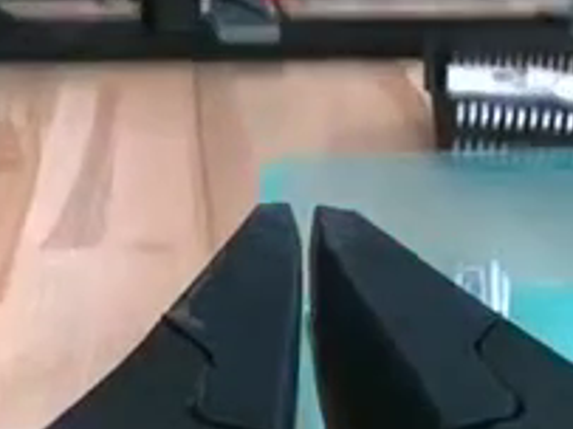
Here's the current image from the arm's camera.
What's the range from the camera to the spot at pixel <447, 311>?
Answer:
79mm, roughly.
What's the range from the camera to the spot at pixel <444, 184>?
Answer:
440mm, roughly.
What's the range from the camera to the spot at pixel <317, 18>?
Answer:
763mm, roughly.
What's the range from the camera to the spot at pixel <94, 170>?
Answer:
548mm, roughly.
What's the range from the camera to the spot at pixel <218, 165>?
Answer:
564mm, roughly.
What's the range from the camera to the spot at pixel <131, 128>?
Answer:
606mm, roughly.
